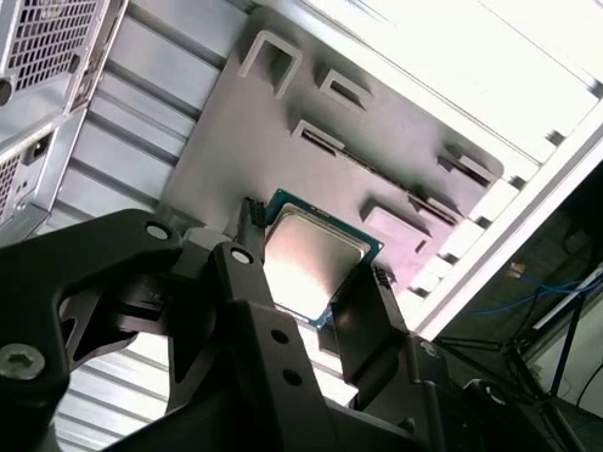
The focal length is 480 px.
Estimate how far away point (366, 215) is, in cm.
37.3
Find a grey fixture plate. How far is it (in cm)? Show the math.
Pixel: (296, 120)
Opposite edges: (208, 102), (449, 233)
Apparent size = sqrt((449 - 208)^2 + (233 - 102)^2) = 274 px
True size: about 21.4 cm
Distance from the camera = focal length * true size / apparent size = 480 * 21.4 / 274 = 37.5 cm
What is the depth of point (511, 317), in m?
1.485
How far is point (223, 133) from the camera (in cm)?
35.1
